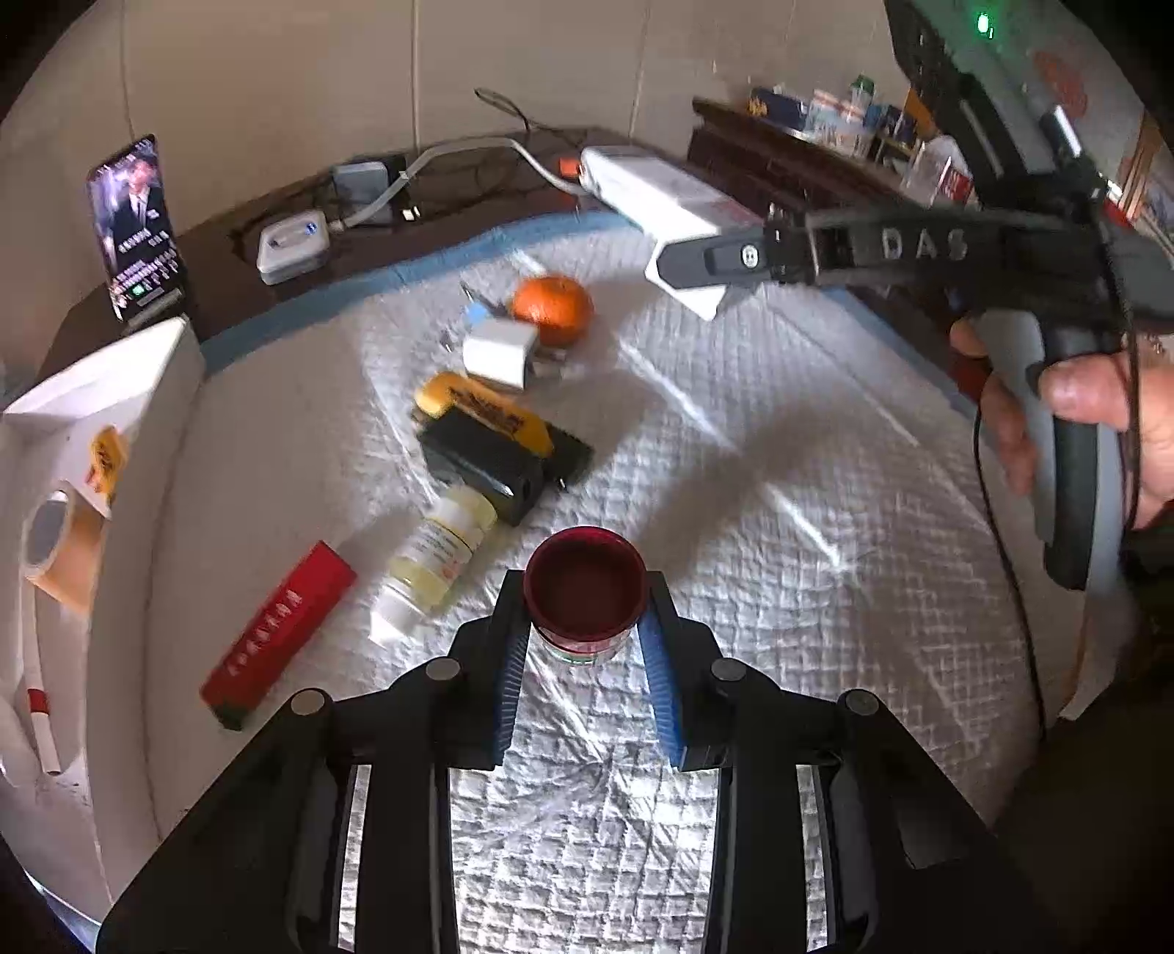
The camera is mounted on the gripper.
Query: Give three numbers, x, y, z, in centimetres: the position of the orange ball relative to the camera, with axes x right, y up, z forward.
Result: [-1.4, 8.5, 20.7]
Query: Give the red lid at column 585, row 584's coordinates in the camera frame, in centimetres, with axes x right, y up, z forward.
Result: [0.1, -2.6, 11.0]
